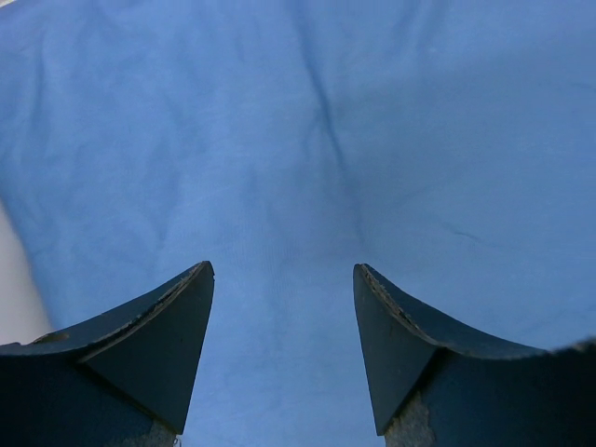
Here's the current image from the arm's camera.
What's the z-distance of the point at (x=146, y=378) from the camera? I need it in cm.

The camera is 8.4 centimetres from the point at (x=146, y=378).

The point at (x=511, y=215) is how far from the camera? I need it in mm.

Roughly 269 millimetres from the viewpoint.

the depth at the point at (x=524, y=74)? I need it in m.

Depth: 0.248 metres.

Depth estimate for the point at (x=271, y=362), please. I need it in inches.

Roughly 13.1 inches.

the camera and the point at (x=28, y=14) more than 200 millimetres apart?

Yes.

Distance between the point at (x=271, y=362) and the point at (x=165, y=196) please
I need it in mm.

The distance is about 175 millimetres.

